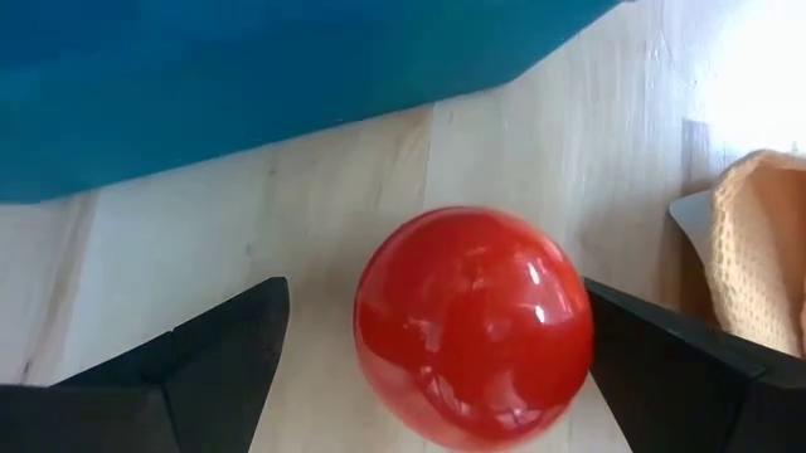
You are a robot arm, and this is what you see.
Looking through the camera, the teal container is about 6.5 centimetres away.
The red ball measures 5.1 centimetres across.
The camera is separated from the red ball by 7.9 centimetres.
